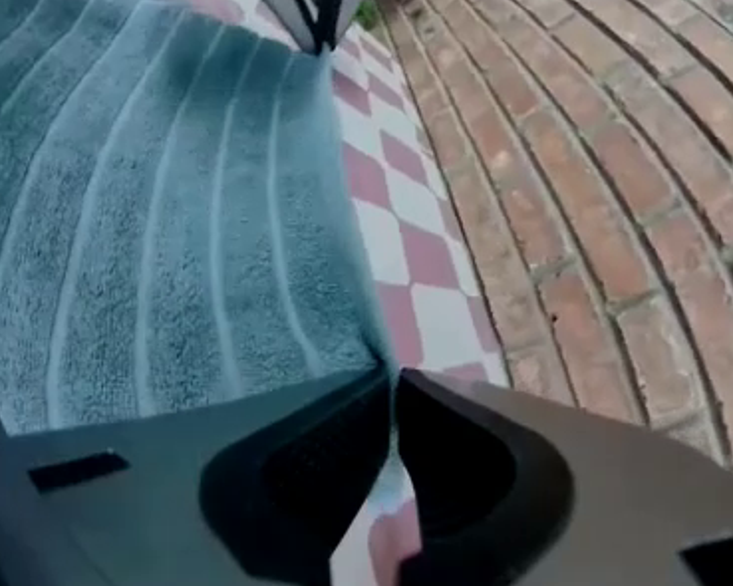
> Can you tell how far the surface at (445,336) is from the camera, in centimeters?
The surface at (445,336) sits about 25.6 centimeters away.
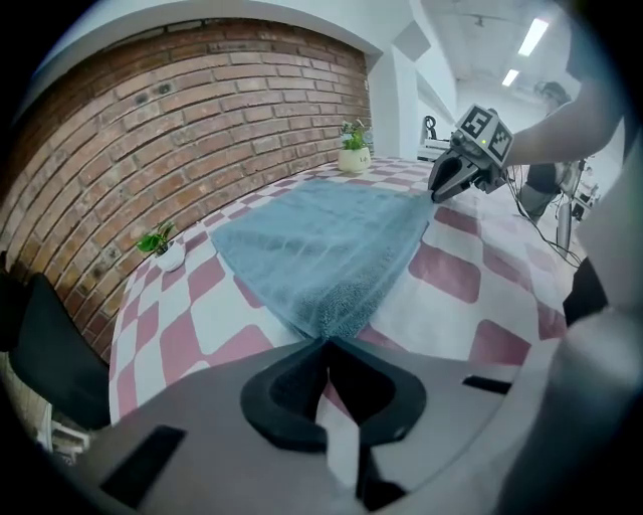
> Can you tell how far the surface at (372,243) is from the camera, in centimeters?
The surface at (372,243) sits about 18.7 centimeters away.
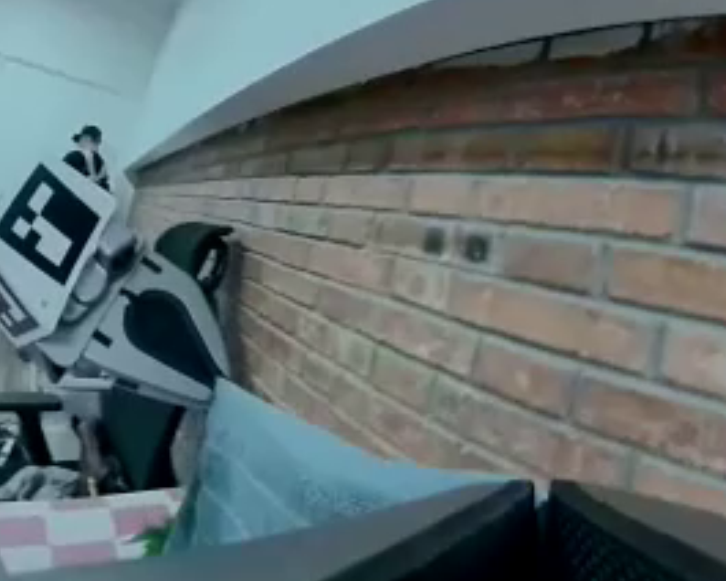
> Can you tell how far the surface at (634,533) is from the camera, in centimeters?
The surface at (634,533) sits about 6.2 centimeters away.
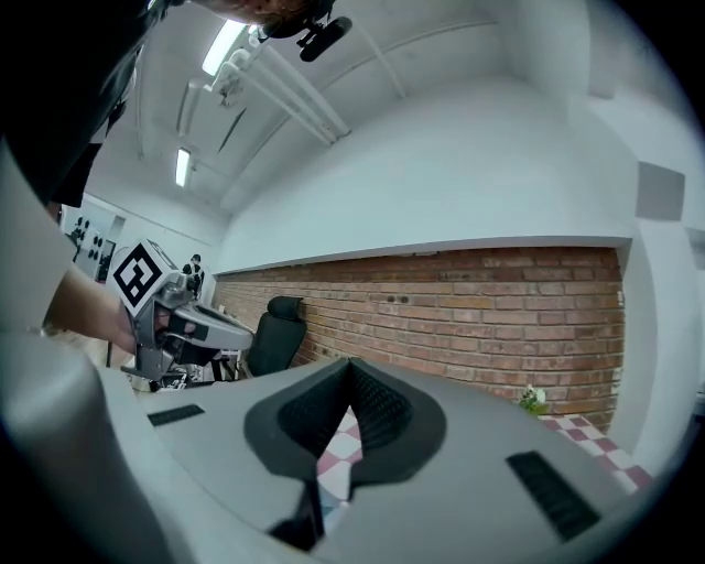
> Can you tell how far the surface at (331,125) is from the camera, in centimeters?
The surface at (331,125) sits about 131.6 centimeters away.
